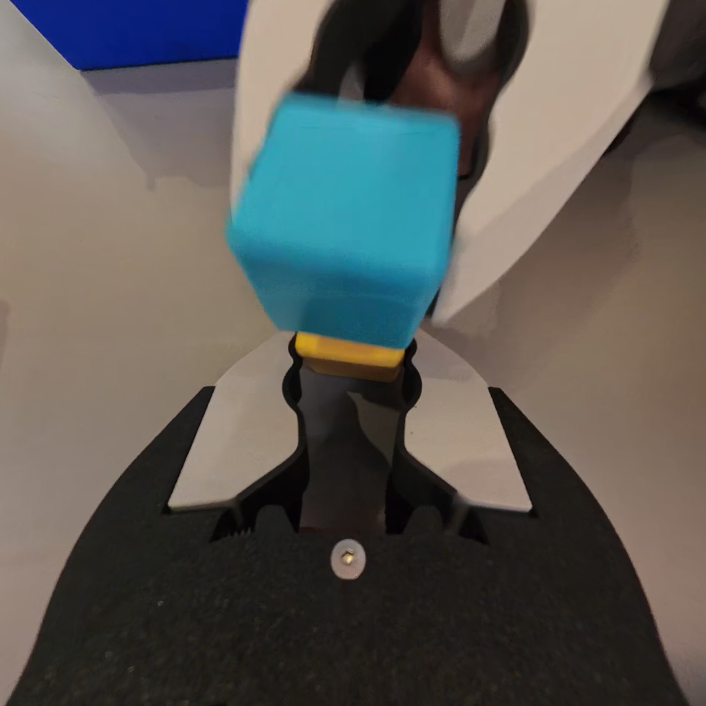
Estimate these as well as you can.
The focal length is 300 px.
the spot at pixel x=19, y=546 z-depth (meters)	0.14
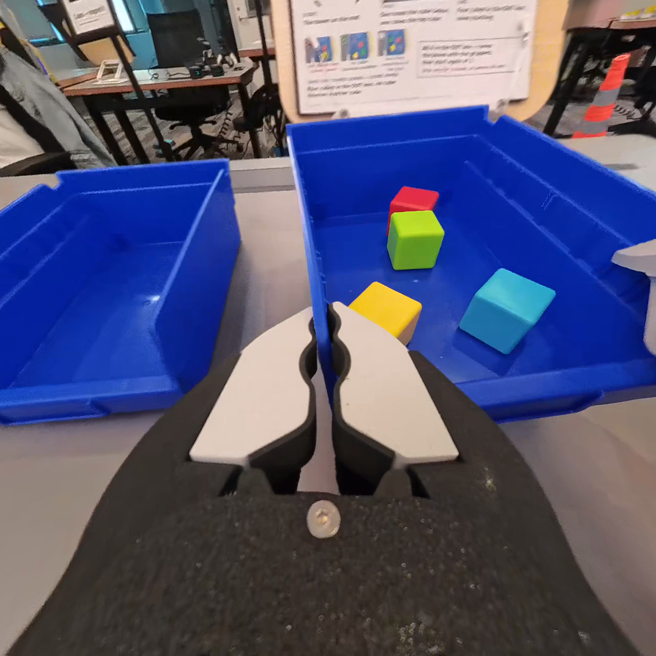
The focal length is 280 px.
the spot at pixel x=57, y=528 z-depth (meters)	0.18
